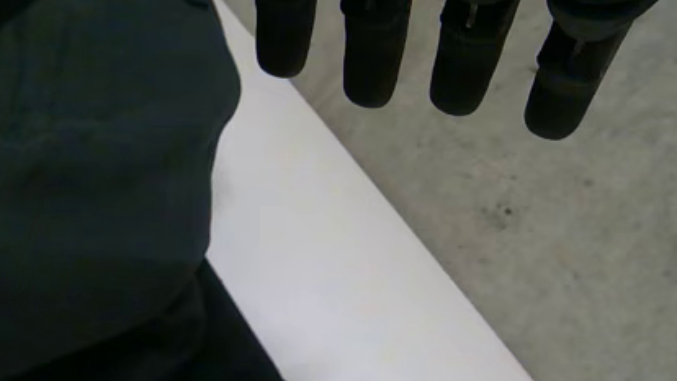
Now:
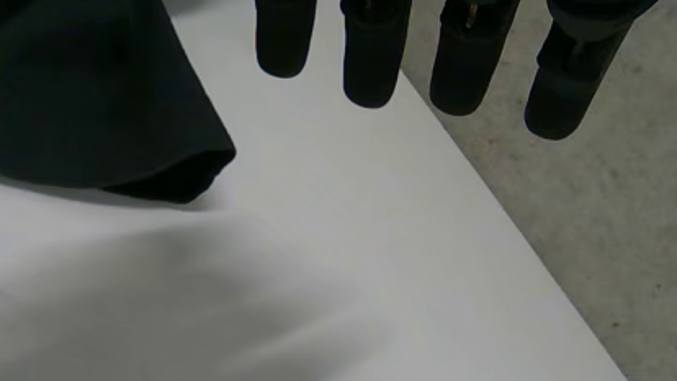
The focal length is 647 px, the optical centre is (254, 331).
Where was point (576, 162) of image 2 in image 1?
[540, 266]
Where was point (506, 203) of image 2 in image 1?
[478, 304]
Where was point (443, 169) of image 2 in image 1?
[416, 278]
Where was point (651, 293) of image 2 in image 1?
out of view
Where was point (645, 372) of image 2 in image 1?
out of view
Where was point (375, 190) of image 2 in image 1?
[350, 313]
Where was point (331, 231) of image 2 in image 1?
[308, 363]
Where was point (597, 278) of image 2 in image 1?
[569, 374]
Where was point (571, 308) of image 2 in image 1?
out of view
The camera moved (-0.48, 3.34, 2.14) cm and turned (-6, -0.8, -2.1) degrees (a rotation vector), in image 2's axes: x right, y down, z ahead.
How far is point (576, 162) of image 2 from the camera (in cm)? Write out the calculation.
Same point in image 1: (540, 266)
Lens distortion: small
With the camera's turn undone = (540, 266) rotated by (6, 0.8, 2.1) degrees = (559, 207)
Disparity in y = 207 − 162 = 45 px
Pixels from centre = 207 − 331 = -124 px
Depth = (focal length × move down − pixels from centre × move ahead) ÷ disparity = (647 × 3.34 − (-124) × 2.14) ÷ 45 = (2160.98 − (-265.36)) ÷ 45 = 2426.34 ÷ 45 = 53.9 cm
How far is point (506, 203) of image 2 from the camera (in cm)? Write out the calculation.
Same point in image 1: (478, 304)
Lens distortion: small
With the camera's turn undone = (478, 304) rotated by (6, 0.8, 2.1) degrees = (492, 244)
Disparity in y = 244 − 203 = 41 px
Pixels from centre = 244 − 331 = -87 px
Depth = (focal length × move down − pixels from centre × move ahead) ÷ disparity = (647 × 3.34 − (-87) × 2.14) ÷ 41 = (2160.98 − (-186.18)) ÷ 41 = 2347.16 ÷ 41 = 57.2 cm
